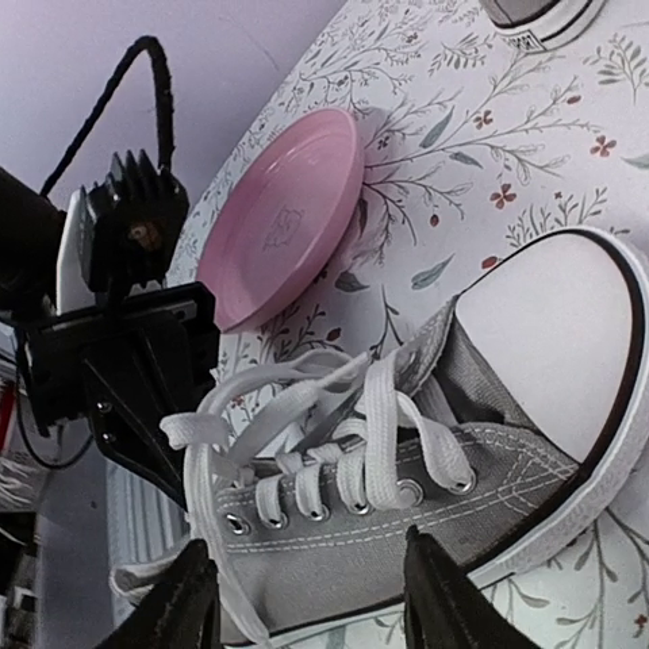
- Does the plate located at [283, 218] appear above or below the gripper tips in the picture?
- above
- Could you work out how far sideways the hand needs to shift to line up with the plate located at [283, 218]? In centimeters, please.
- left 1.8 centimeters
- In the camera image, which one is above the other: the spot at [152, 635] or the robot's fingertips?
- the robot's fingertips
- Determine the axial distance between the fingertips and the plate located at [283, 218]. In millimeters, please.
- 303 millimeters
